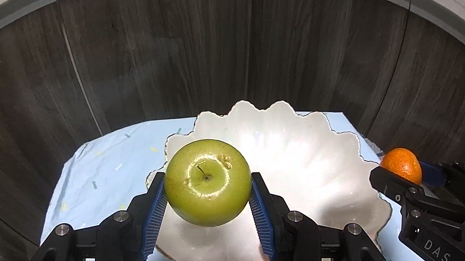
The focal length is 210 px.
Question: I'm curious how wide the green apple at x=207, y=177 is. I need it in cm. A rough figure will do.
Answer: 4 cm

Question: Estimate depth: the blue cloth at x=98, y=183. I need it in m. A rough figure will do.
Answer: 0.28 m

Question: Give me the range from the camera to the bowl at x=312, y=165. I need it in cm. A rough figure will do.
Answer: 28 cm

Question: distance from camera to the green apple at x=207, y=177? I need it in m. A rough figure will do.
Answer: 0.10 m

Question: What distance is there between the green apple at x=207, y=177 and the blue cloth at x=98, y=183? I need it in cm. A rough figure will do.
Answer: 26 cm

